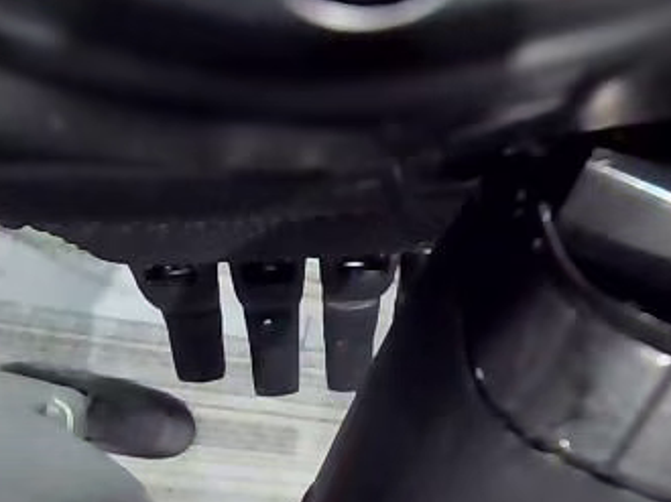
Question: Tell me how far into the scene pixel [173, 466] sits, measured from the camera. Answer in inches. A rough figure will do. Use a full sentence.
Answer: Pixel [173, 466] lies at roughly 25in from the camera.

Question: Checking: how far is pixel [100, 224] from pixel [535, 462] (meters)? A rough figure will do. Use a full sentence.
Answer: The real-world distance between pixel [100, 224] and pixel [535, 462] is approximately 0.06m.

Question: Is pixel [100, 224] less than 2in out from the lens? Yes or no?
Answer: no

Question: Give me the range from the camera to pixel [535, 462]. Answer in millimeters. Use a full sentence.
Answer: Pixel [535, 462] is at a depth of 60mm.

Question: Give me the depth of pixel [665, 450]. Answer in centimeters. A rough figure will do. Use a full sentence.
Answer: Seen from the camera, pixel [665, 450] lies at a depth of 6cm.

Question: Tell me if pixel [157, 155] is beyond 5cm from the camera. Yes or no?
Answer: yes

